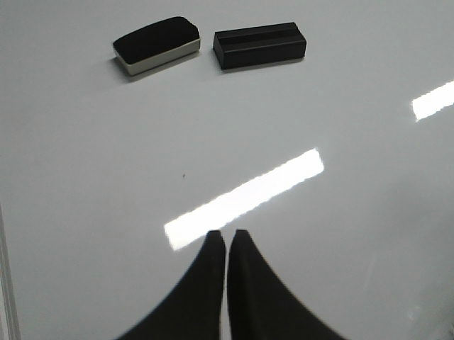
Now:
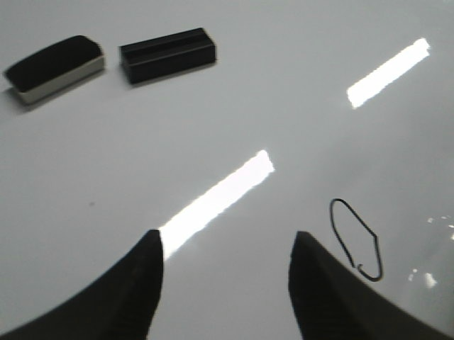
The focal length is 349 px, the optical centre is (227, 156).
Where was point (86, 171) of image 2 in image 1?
[176, 144]
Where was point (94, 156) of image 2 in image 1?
[184, 132]
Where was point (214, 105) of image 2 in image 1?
[297, 101]
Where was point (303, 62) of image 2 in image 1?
[391, 70]
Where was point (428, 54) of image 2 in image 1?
out of view
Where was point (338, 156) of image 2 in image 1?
[415, 170]
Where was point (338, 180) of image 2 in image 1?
[412, 193]
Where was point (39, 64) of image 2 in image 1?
[144, 40]
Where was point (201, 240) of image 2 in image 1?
[273, 225]
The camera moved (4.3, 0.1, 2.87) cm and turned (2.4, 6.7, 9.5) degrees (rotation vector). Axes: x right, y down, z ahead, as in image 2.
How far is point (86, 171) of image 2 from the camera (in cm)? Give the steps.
Same point in image 1: (176, 144)
Lens distortion: small
Corrected for the turn = (176, 144) rotated by (-2.4, -6.7, -9.5) degrees = (133, 171)
Shift in x = 133 - 86 = 47 px
Pixels from centre = 133 - 227 = -94 px
Depth = (focal length * move right - pixels from centre * move ahead) / shift = (349 * 4.3 - (-94) * 2.87) / 47 = (1500.7 - (-269.78)) / 47 = 1770.48 / 47 = 37.7 cm
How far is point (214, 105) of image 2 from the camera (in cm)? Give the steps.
Same point in image 1: (297, 101)
Lens distortion: small
Corrected for the turn = (297, 101) rotated by (-2.4, -6.7, -9.5) degrees = (247, 109)
Shift in x = 247 - 214 = 33 px
Pixels from centre = 247 - 227 = 20 px
Depth = (focal length * move right - pixels from centre * move ahead) / shift = (349 * 4.3 - 20 * 2.87) / 33 = (1500.7 - 57.4) / 33 = 1443.3 / 33 = 43.7 cm
